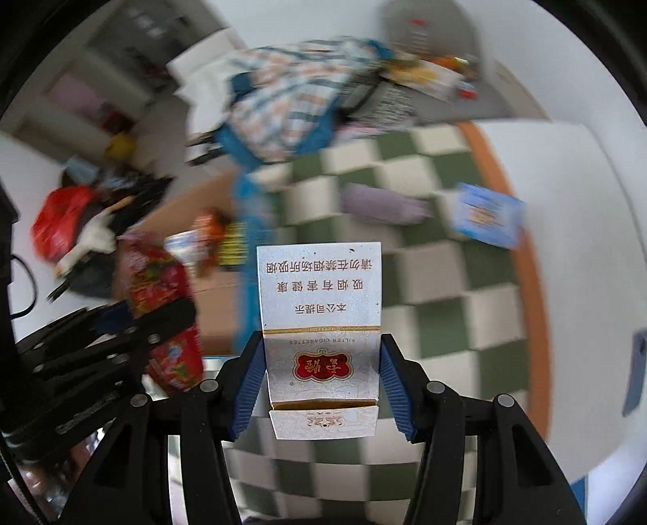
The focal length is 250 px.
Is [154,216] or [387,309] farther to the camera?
[154,216]

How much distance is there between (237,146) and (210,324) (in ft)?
2.866

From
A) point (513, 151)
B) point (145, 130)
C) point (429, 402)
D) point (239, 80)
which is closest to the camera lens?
point (429, 402)

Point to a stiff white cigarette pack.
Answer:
(322, 318)

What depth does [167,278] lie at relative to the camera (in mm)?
151

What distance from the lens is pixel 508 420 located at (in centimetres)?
4.9

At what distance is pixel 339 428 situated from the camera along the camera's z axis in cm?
12.1

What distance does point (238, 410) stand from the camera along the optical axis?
0.225 feet

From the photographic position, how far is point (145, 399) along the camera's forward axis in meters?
0.059

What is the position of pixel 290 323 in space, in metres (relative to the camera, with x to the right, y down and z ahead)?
(-0.015, 0.023, 0.118)

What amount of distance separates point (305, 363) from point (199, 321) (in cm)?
37.8

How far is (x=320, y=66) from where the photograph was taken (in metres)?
0.702

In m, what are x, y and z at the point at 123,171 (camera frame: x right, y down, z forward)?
(-1.710, -0.893, 1.507)

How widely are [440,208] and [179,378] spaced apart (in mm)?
380

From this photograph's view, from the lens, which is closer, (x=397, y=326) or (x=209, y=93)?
(x=397, y=326)

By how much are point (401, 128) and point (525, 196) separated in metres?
0.683

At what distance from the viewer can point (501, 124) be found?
0.314 m

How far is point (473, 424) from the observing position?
5.7 cm
